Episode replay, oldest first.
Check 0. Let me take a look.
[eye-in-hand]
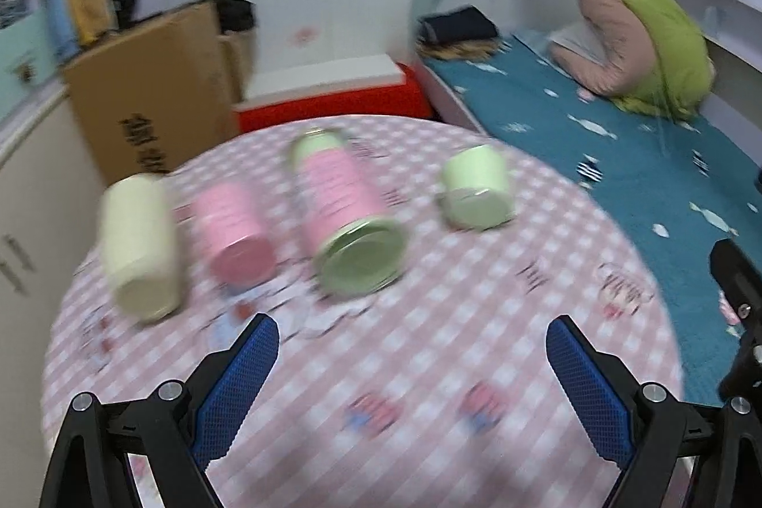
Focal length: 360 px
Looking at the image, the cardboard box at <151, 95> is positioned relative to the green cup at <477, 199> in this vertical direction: up.
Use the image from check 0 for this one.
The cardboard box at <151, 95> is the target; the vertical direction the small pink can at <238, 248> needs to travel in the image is up.
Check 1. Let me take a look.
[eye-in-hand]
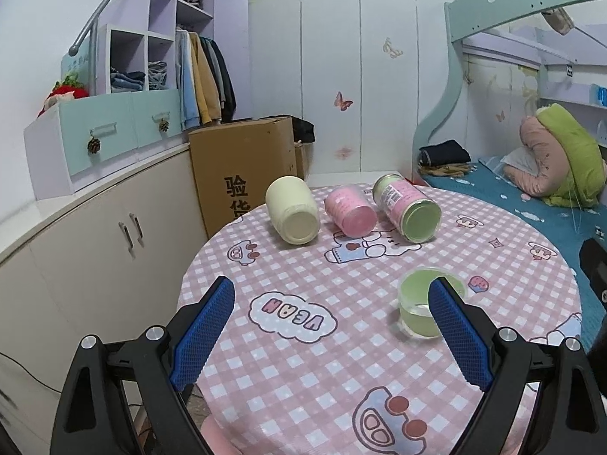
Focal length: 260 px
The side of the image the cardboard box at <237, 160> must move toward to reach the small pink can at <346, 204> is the right.
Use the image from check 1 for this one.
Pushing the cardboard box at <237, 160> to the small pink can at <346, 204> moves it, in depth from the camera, closer
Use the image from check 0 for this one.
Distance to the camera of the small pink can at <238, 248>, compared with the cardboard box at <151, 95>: closer.
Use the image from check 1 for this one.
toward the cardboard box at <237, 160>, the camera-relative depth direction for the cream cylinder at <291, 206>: farther
